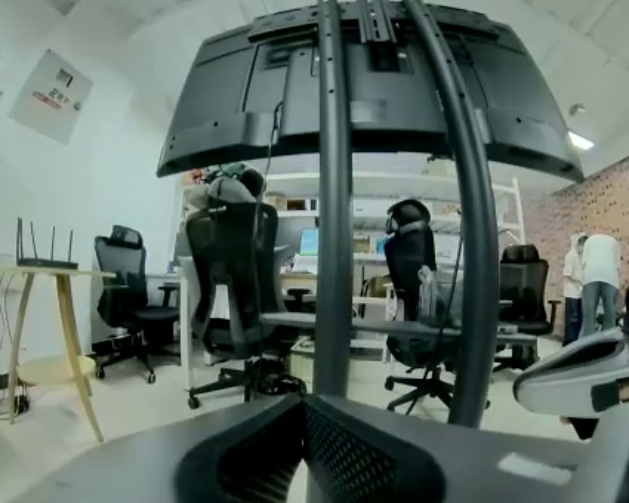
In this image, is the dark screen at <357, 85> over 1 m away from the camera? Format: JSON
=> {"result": false}
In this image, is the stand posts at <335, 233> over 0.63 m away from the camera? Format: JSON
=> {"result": false}
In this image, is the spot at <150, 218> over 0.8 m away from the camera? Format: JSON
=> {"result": true}
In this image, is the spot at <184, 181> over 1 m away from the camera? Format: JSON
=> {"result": true}
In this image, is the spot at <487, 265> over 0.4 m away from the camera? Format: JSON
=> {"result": false}
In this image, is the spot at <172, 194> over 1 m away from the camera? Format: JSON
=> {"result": true}
